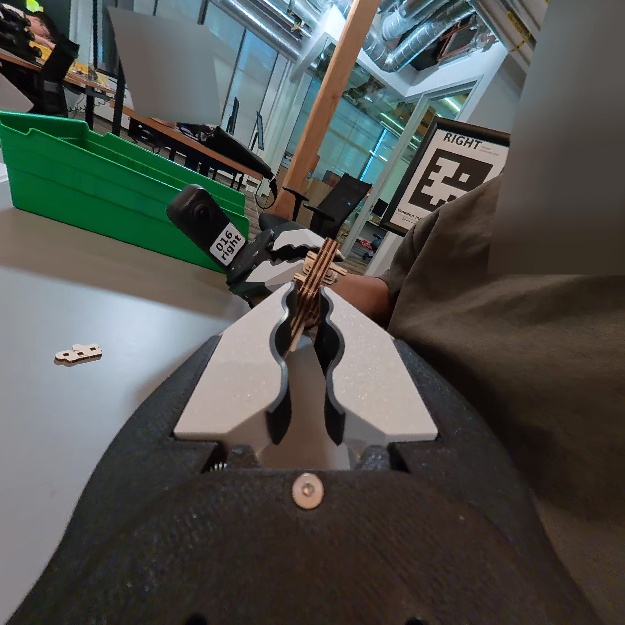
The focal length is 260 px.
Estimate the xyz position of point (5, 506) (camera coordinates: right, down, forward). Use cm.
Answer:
(-14.6, 9.2, 12.5)

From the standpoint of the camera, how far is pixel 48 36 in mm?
2626

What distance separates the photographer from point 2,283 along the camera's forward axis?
227 mm

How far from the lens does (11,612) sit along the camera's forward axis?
0.103 meters

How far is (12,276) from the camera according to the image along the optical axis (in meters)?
0.237

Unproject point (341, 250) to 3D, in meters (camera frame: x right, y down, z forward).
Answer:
(0.458, -0.981, 4.125)

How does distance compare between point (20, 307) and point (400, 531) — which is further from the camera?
point (20, 307)

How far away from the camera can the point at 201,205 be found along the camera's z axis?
255mm

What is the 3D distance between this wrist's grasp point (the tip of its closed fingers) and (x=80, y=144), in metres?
0.545

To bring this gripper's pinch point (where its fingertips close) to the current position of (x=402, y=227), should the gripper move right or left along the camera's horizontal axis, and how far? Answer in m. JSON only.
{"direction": "right", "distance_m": 0.268}

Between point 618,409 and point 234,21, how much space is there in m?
7.095

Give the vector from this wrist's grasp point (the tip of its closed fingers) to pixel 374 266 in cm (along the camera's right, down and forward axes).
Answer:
(76.8, -56.3, 311.2)

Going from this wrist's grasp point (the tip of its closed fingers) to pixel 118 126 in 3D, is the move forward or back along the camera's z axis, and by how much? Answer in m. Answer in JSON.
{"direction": "forward", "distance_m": 0.823}

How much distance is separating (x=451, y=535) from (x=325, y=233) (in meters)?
1.939

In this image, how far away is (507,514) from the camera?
5.1 centimetres

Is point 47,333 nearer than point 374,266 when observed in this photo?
Yes

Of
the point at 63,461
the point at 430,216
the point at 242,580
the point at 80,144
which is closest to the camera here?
the point at 242,580

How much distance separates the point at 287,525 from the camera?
4.6 centimetres

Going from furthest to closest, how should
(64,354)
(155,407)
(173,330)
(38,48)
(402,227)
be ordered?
(38,48) > (402,227) > (173,330) > (64,354) > (155,407)

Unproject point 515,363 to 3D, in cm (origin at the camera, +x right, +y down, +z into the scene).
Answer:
(14.6, 3.7, 18.8)

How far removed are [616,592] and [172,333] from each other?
338 millimetres

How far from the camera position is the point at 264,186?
4910mm

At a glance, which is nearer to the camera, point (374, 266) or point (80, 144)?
point (80, 144)

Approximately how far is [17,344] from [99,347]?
0.153 feet

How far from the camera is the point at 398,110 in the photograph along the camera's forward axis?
4.298m

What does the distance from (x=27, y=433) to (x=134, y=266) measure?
237mm

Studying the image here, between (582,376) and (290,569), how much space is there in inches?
7.88
